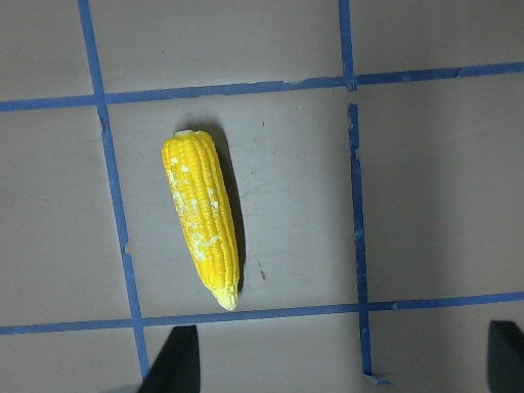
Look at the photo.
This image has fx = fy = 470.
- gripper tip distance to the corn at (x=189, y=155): 28.8 centimetres
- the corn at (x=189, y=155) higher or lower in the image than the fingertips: higher
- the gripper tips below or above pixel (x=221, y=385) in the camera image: above
